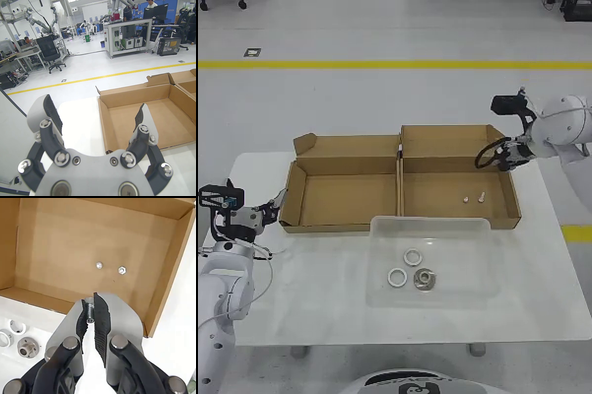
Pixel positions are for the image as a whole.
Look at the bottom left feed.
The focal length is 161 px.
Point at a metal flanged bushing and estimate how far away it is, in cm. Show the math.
Pixel: (26, 347)
Opposite edges: (28, 336), (28, 357)
Size in pixels = 357 - 336 = 21 px
Actual size ~ 5.0 cm
Depth = focal length * actual size / size in pixels = 161 * 5.0 / 21 = 38.3 cm
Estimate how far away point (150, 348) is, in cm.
35.4
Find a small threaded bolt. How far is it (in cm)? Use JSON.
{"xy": [89, 311], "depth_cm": 12.7}
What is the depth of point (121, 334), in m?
0.097
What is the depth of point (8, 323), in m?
0.396
